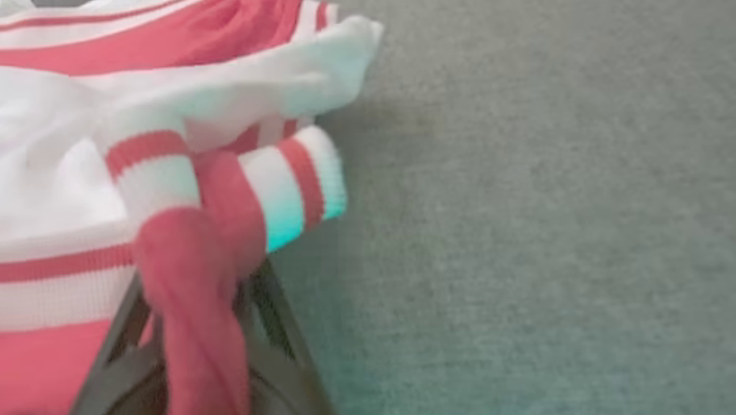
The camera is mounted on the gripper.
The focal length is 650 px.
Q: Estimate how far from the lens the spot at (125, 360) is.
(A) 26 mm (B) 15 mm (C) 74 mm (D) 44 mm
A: C
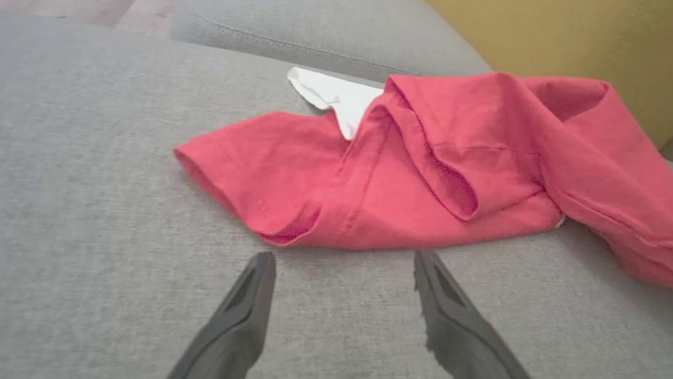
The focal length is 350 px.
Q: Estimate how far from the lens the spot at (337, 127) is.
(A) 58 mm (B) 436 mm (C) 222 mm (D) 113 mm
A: C
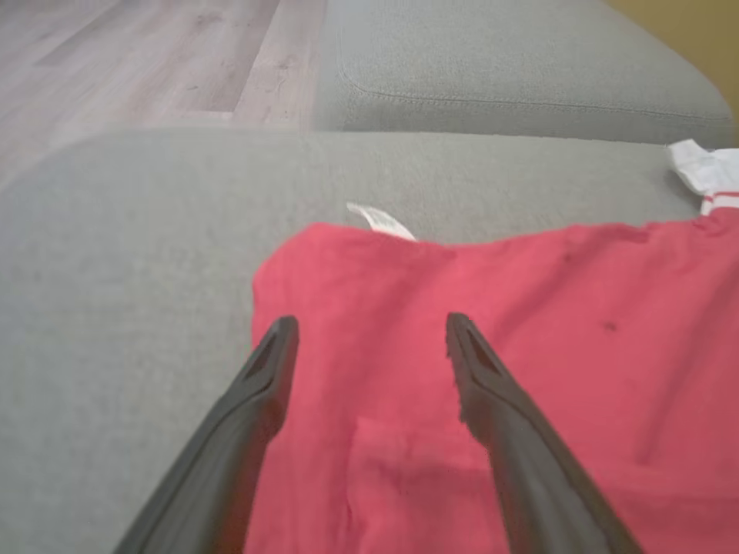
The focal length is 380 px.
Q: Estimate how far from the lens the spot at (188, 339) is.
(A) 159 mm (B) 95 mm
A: A
